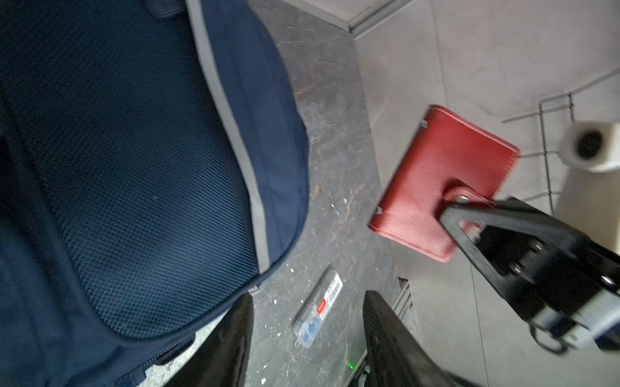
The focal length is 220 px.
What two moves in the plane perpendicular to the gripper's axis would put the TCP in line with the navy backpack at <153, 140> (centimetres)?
Shift 10.1 centimetres to the left and 5.0 centimetres up.
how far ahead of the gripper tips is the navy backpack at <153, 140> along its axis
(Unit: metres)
0.077 metres forward.
